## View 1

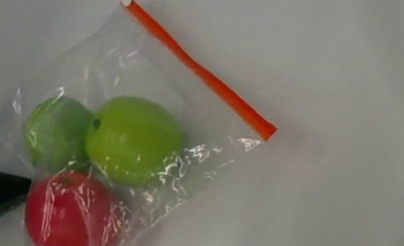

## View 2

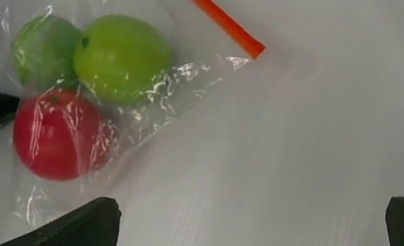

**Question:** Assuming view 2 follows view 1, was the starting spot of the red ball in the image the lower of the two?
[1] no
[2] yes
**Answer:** 2

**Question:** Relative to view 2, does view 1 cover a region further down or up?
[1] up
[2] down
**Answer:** 1

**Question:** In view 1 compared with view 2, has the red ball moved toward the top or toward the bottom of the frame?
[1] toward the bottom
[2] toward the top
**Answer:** 1

